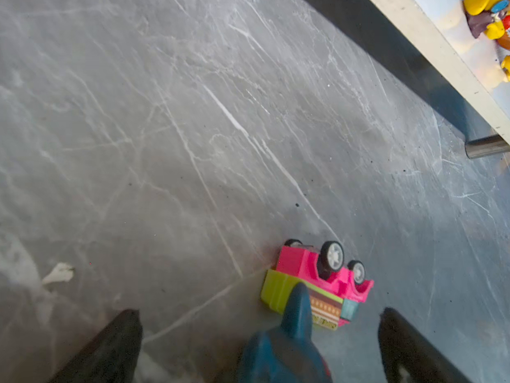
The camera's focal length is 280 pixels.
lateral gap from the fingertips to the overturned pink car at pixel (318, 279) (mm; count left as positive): -28
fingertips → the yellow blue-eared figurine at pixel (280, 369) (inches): 0.6
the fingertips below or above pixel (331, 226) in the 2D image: below
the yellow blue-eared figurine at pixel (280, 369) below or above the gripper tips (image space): below
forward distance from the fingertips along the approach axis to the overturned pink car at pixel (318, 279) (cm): 2.9
